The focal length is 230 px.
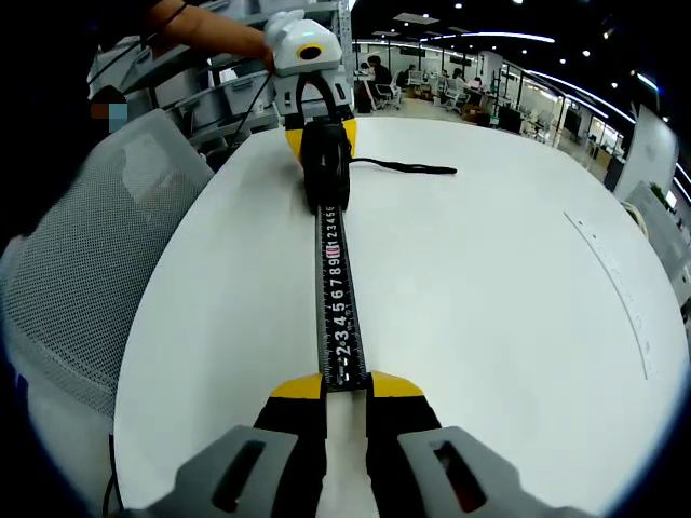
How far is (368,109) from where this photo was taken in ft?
10.900

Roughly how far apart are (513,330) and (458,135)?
1.542ft

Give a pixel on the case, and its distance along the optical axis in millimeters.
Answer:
(325, 161), 188 millimeters

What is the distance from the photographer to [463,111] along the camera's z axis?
10.641 feet

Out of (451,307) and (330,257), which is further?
(330,257)

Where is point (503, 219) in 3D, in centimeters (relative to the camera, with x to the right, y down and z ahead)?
(17.7, -5.4, 21.6)

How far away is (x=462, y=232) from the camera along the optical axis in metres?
0.202

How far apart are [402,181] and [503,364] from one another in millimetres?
229

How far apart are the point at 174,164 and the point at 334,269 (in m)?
0.352

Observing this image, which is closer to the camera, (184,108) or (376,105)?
(184,108)

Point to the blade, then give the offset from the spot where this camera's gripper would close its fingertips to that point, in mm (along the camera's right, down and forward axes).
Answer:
(336, 313), offset (-12, -32, 16)

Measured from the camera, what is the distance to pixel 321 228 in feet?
0.639

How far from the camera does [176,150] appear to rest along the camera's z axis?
0.272 meters

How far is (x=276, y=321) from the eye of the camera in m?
0.152

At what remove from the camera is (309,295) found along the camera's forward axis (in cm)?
16.5

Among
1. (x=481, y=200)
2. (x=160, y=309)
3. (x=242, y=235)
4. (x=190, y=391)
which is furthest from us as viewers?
(x=481, y=200)

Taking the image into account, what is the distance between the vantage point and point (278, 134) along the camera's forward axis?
0.456m

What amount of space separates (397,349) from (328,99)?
0.257 meters

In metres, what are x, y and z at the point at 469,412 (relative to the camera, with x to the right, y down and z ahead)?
(0.072, 0.088, 0.103)
